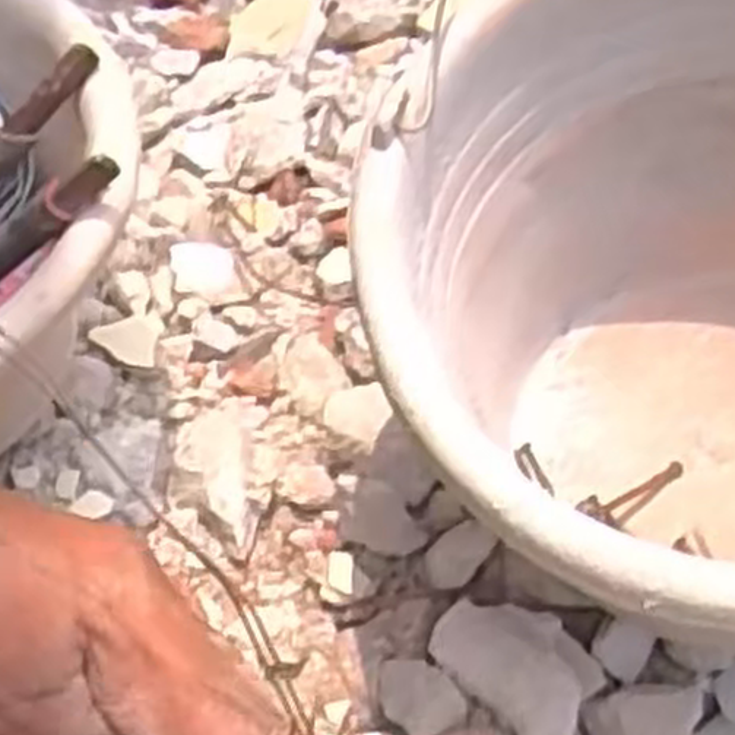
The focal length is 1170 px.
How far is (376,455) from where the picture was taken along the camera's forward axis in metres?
0.546

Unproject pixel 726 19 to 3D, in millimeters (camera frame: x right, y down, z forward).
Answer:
(148, -143, 476)

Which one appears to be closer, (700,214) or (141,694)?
(141,694)

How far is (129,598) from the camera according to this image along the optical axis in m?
0.207

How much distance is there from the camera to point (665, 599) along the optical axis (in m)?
0.318

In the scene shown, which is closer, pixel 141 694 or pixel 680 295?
pixel 141 694

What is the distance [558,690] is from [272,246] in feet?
0.944

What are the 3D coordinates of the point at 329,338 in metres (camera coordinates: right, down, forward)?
(-0.020, -0.016, 0.609)

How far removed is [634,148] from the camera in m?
0.519

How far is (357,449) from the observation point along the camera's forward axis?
1.792 ft

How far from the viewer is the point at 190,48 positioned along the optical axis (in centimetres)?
73.3

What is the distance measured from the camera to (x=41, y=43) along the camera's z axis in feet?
1.706

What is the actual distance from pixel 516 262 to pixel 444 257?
0.068 metres

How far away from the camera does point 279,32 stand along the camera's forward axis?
0.747 meters

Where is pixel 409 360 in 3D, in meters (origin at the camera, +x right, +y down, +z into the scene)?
(0.013, -0.002, 0.358)

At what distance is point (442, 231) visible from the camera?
45.2 cm

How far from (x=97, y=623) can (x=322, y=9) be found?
62.1 cm

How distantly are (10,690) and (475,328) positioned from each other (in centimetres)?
32.1

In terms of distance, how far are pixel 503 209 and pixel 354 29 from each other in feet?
0.963

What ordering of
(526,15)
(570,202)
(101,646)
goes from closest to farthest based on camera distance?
1. (101,646)
2. (526,15)
3. (570,202)

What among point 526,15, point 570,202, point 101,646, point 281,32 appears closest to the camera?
point 101,646

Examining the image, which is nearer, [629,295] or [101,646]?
[101,646]

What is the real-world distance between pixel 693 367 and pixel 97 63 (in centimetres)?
30.8
